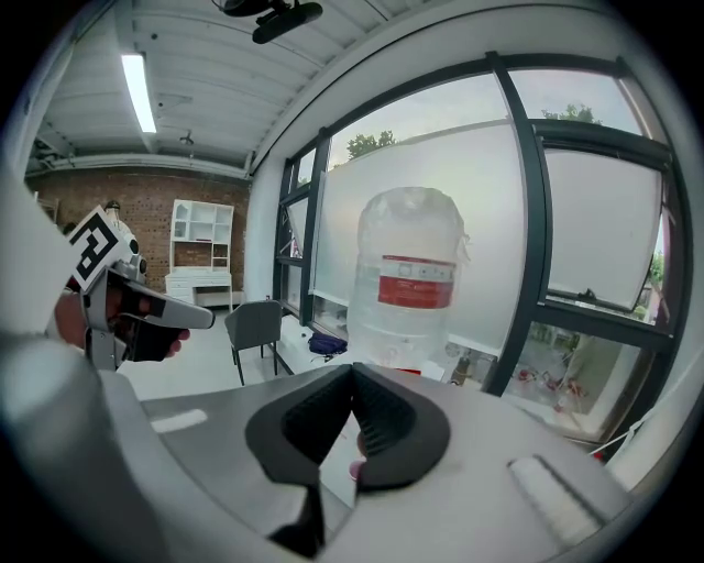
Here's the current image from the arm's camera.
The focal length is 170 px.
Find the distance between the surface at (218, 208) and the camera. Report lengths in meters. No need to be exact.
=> 2.19 meters
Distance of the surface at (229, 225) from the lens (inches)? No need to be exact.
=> 93 inches
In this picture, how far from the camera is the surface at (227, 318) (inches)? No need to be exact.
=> 39 inches
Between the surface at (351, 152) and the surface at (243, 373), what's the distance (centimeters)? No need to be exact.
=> 229 centimeters
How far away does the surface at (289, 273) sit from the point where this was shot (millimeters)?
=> 2272 millimeters
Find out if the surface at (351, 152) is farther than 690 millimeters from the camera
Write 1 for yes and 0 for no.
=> 1
